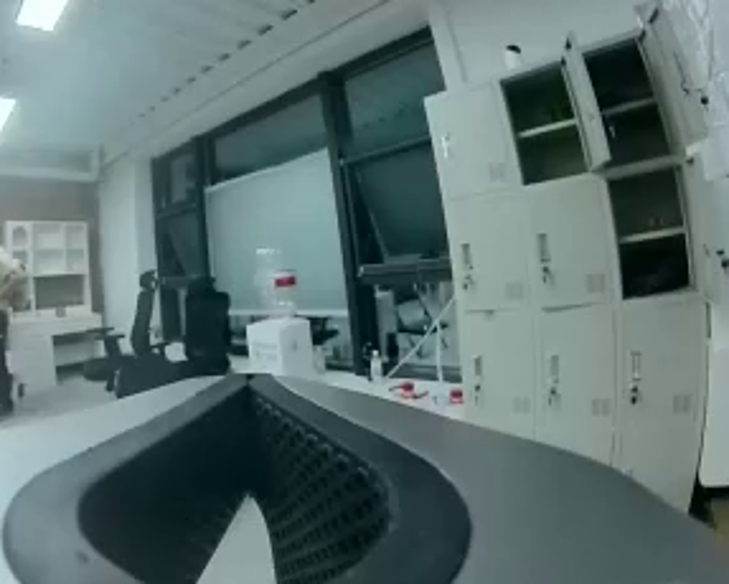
Comparing how far the spot at <184, 181> and the spot at <412, 260> are from the camera, the farther is the spot at <184, 181>.
The camera depth at the spot at <361, 148> is 2.57m.
In this photo, of the spot at <311, 74> and the spot at <217, 333>, the one closer to the camera is the spot at <311, 74>.
